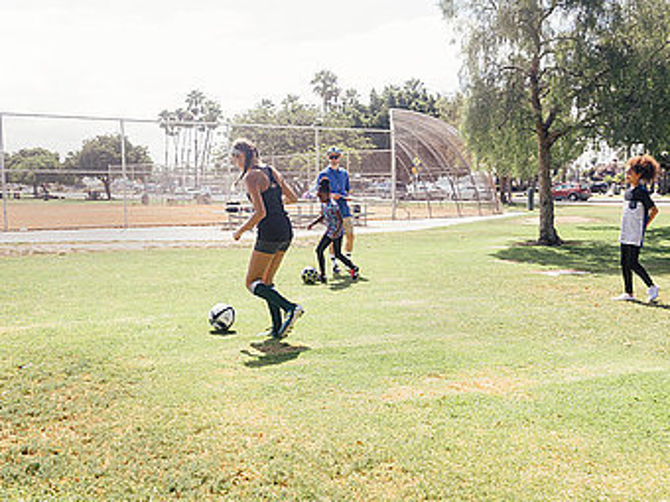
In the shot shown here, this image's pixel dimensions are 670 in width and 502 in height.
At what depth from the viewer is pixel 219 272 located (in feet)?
43.0

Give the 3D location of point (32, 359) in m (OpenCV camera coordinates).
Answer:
(-2.84, 1.02, 6.39)

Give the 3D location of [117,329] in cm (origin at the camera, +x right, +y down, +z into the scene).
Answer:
(-247, 90, 772)

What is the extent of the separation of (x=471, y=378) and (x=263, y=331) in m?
2.93

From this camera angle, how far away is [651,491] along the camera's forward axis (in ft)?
11.6

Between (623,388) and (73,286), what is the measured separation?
890 cm

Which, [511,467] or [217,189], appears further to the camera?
[217,189]

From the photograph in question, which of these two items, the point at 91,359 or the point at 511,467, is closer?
the point at 511,467

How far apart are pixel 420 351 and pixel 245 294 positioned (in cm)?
456

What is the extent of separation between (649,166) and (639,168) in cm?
13

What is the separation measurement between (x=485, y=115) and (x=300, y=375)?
49.1 feet

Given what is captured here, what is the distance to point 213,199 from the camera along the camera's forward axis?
3059 centimetres

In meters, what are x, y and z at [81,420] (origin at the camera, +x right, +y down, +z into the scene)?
(-1.80, 1.21, 4.81)

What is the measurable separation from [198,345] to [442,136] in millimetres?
31614

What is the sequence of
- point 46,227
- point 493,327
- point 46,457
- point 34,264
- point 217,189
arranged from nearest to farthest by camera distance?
1. point 46,457
2. point 493,327
3. point 34,264
4. point 46,227
5. point 217,189

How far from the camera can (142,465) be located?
4016 mm

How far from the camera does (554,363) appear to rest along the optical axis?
6.15m

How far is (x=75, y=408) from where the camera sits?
505 cm

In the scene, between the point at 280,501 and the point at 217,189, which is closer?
the point at 280,501

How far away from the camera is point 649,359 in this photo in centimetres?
625

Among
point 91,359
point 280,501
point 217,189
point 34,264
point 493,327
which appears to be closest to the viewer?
point 280,501

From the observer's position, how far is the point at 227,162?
29196 mm

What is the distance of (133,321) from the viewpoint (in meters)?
8.22
